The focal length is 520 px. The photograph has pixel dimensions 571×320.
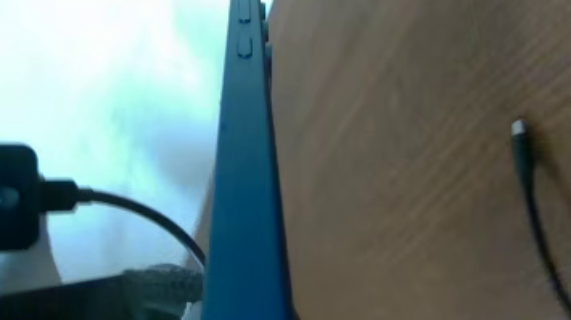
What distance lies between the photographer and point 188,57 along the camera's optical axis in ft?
1.639

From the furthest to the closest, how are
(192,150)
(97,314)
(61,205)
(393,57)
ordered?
(192,150), (393,57), (61,205), (97,314)

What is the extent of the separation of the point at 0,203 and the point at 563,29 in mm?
251

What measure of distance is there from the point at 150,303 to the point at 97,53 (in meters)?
0.317

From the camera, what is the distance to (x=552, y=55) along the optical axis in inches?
9.69

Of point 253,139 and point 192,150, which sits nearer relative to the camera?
point 253,139

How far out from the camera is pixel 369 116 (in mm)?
379

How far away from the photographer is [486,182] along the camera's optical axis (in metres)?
0.295

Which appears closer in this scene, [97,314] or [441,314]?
[97,314]

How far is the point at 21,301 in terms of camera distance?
0.185 meters

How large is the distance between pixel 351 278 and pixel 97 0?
305mm

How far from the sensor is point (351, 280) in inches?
17.27

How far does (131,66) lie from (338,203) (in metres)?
0.230

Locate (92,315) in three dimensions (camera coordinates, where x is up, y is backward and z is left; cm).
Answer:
(-5.9, -19.5, 7.3)

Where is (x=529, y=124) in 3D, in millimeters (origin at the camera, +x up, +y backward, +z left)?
(18, -263, -120)

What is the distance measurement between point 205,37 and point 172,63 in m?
0.042

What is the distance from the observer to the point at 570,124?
9.63 inches

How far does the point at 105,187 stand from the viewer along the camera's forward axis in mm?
647

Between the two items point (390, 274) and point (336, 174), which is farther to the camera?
point (336, 174)

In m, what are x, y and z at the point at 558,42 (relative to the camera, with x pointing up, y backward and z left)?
(0.054, -0.242, -0.124)

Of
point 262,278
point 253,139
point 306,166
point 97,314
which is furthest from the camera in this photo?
point 306,166

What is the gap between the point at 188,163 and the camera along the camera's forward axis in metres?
0.672

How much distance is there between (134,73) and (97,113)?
0.066 metres
